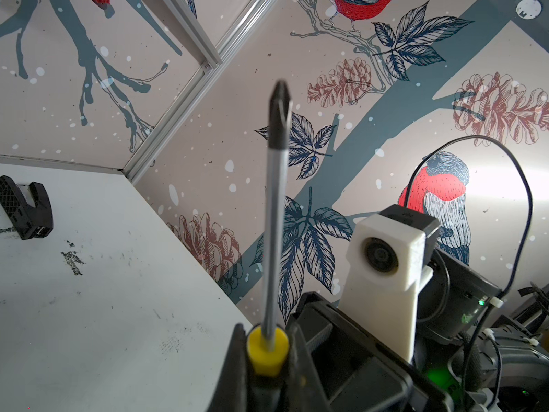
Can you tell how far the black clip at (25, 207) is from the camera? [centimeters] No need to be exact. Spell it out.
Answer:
Thirty-three centimetres.
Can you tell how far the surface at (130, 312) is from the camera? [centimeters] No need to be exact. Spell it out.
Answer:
Thirty-eight centimetres.
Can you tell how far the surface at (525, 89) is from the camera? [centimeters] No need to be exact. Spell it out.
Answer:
Fifty-four centimetres.
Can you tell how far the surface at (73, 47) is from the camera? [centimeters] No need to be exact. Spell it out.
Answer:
Forty centimetres.
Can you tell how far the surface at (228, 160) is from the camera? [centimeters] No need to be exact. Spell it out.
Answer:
Sixty-eight centimetres.
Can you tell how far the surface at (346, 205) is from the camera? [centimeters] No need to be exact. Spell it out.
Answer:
Sixty-three centimetres.
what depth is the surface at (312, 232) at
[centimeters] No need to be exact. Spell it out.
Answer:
Sixty-five centimetres.
